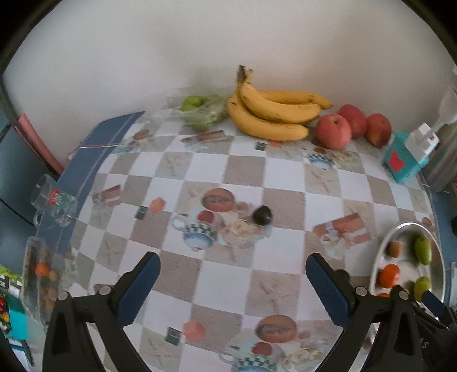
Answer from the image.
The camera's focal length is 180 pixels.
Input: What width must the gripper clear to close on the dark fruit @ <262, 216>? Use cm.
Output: 2.7
